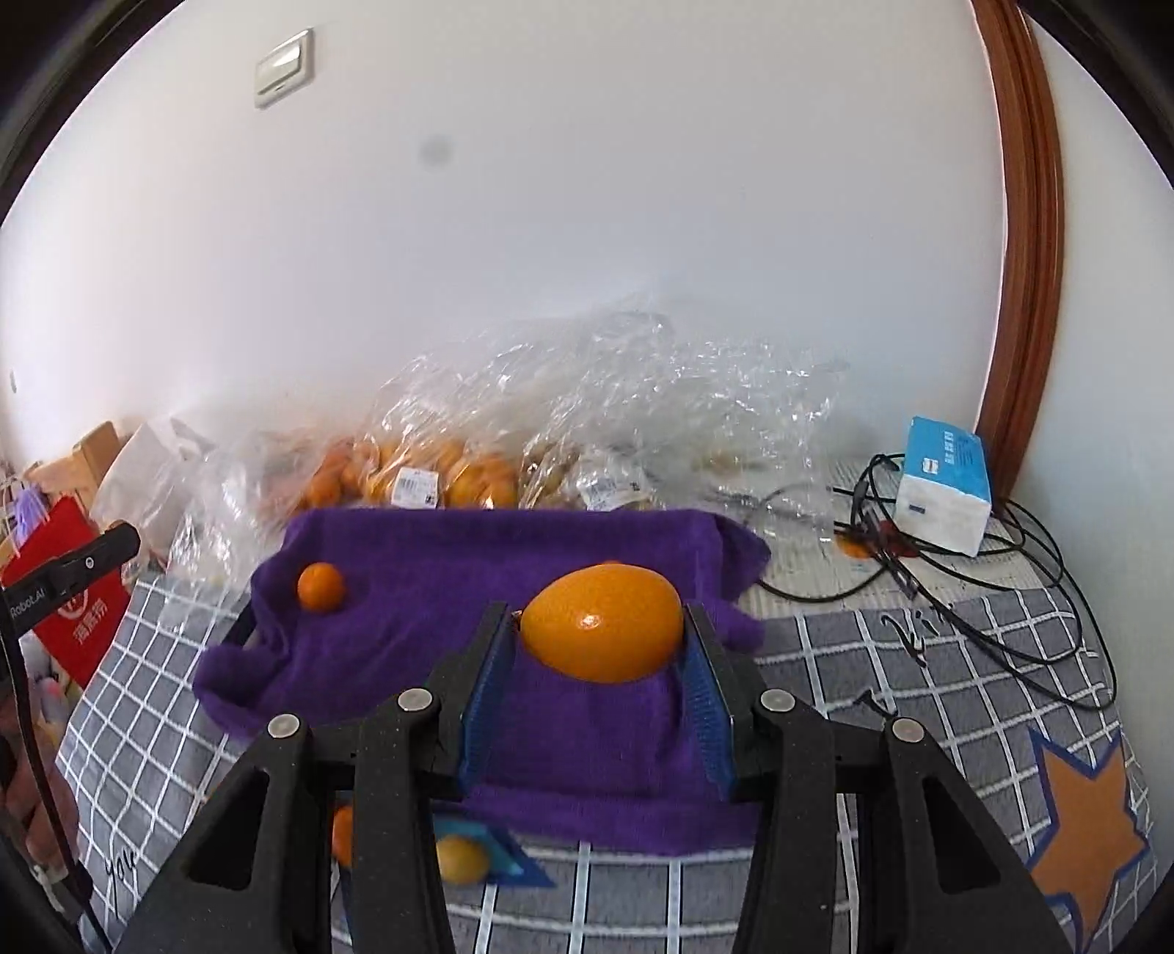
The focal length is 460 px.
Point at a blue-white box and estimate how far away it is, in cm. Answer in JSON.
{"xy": [943, 494], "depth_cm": 29.1}
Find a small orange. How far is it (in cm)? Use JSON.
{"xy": [321, 585], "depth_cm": 29.3}
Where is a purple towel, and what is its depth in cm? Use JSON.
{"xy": [441, 588], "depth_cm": 31.9}
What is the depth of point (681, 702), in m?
0.23
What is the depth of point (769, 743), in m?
0.07
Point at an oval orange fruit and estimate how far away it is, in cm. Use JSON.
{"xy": [602, 630], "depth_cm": 10.2}
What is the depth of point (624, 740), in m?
0.21
